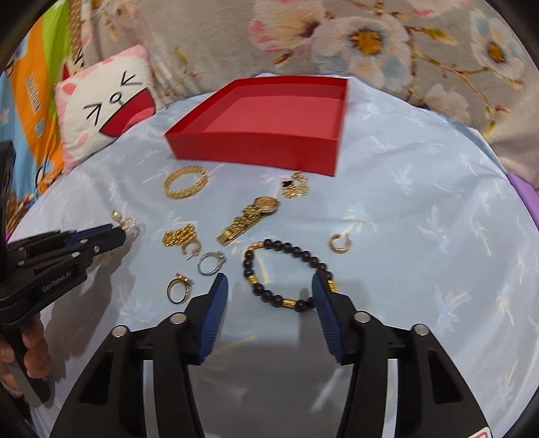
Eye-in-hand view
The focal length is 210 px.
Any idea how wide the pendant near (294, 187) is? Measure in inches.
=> About 1.2 in.
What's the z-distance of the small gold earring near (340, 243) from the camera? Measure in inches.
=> About 6.5 in.
